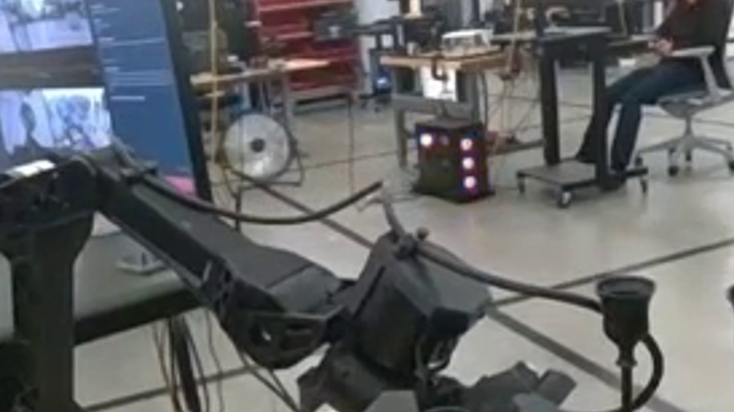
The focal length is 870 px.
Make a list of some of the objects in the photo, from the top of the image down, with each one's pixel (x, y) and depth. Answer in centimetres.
- round floor fan: [258, 148], 571.3 cm
- black computer tower: [451, 153], 517.9 cm

